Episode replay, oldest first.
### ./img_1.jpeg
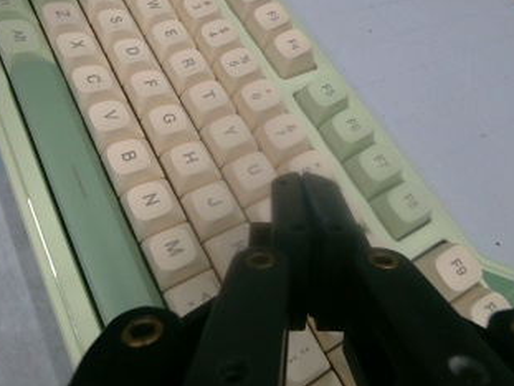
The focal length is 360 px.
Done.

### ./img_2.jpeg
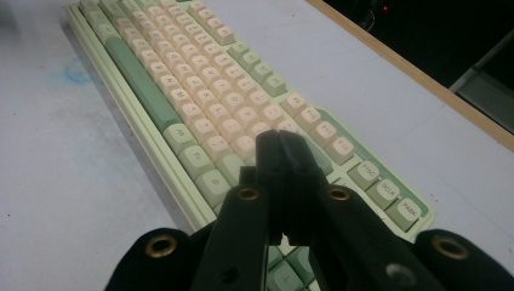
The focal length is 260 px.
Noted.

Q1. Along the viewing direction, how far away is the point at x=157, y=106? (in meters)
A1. From the lens, the point at x=157, y=106 is about 0.203 m away.

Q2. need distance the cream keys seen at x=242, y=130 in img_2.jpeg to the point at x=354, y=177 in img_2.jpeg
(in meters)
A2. In the real scene, the cream keys seen at x=242, y=130 in img_2.jpeg and the point at x=354, y=177 in img_2.jpeg are separated by 0.093 m, point to point.

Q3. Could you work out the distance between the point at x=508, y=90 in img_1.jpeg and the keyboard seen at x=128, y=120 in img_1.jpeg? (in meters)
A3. The estimated distance from the keyboard seen at x=128, y=120 in img_1.jpeg to the point at x=508, y=90 in img_1.jpeg is 0.249 m.

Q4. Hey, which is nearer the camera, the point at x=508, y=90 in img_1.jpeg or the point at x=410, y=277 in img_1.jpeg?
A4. Between the point at x=508, y=90 in img_1.jpeg and the point at x=410, y=277 in img_1.jpeg, the one closer to the camera is the point at x=410, y=277 in img_1.jpeg.

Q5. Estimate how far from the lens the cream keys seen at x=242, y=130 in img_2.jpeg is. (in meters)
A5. Measured from the camera, the cream keys seen at x=242, y=130 in img_2.jpeg is 0.206 m away.

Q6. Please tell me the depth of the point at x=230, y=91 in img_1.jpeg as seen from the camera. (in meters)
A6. The image puts the point at x=230, y=91 in img_1.jpeg at a depth of 0.151 m.

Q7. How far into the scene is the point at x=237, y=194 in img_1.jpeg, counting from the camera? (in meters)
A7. The camera sees the point at x=237, y=194 in img_1.jpeg at a depth of 0.133 m.

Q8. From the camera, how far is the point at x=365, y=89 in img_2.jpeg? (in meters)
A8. The depth of the point at x=365, y=89 in img_2.jpeg is 0.345 m.

